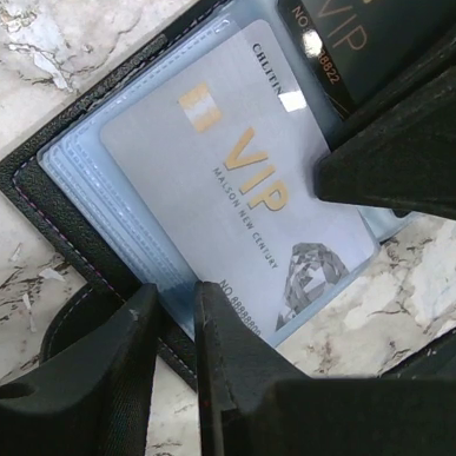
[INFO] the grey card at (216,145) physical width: 55 millimetres.
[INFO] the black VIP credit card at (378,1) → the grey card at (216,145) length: 65 millimetres.
